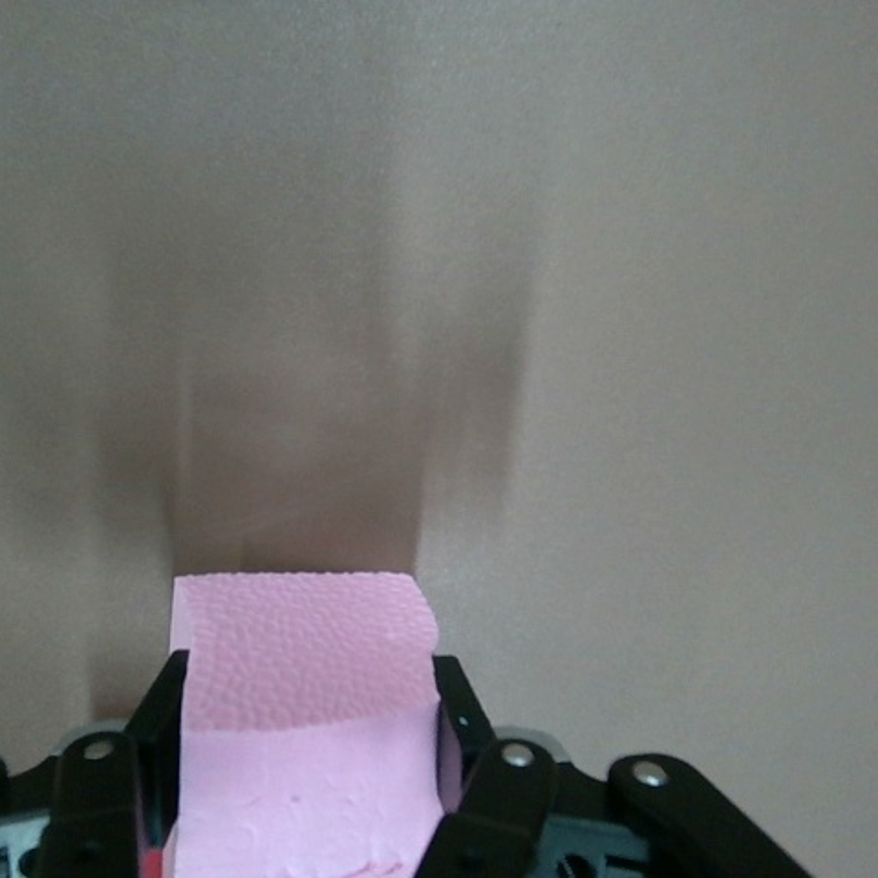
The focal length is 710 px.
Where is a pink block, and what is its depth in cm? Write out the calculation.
Pixel: (311, 703)
Endpoints: (182, 726), (436, 724)
Span in pixels = √((436 - 182)² + (726 - 724)²) = 254 px
True span ≈ 4.7 cm
Depth = focal length × true span / span in pixels = 710 × 4.7 / 254 = 13.1 cm
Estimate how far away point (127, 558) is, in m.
0.177
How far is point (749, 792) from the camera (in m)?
0.212
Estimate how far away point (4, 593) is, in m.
0.177
